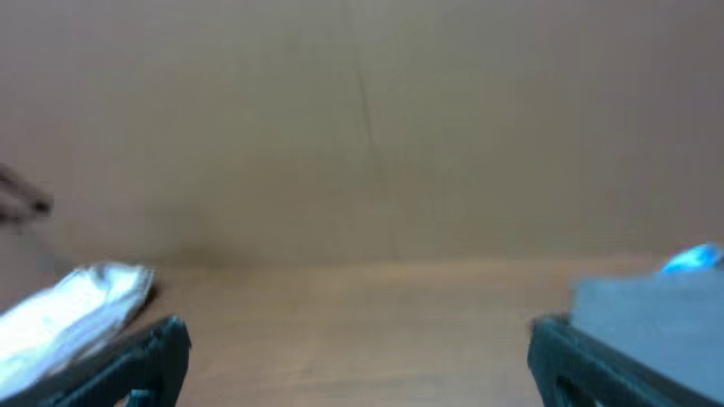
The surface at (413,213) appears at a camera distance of 662 millimetres.
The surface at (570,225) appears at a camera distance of 618 millimetres.
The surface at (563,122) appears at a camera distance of 532 millimetres.
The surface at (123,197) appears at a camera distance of 766 millimetres.
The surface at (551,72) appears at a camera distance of 498 millimetres.
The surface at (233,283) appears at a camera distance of 758 millimetres.
